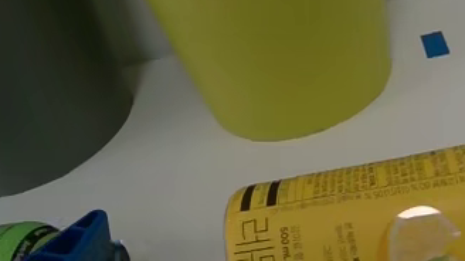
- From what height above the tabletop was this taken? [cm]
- Around 25.4 centimetres
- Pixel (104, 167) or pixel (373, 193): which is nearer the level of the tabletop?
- Pixel (104, 167)
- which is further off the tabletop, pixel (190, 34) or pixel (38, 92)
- Pixel (190, 34)
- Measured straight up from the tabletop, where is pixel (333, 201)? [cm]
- Around 6.3 centimetres
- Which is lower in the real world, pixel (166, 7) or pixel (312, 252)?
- Pixel (312, 252)
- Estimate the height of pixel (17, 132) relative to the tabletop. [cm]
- Around 5.3 centimetres
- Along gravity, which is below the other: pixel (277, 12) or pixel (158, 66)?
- Pixel (158, 66)
